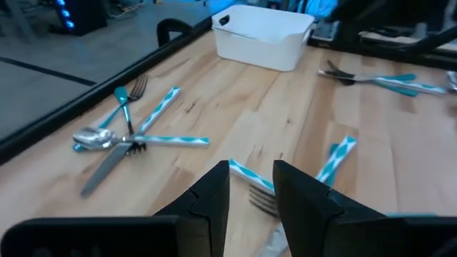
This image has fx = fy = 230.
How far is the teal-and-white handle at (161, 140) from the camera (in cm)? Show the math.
Actual size ≈ 10.0 cm
Opposite edges: (134, 139), (208, 142)
Size in pixels = √((208 - 134)² + (142 - 139)²) = 74 px
Depth = focal length × actual size / size in pixels = 230 × 10.0 / 74 = 31.1 cm
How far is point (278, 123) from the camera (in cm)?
35.7
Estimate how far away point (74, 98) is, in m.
0.362
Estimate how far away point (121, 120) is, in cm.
35.3
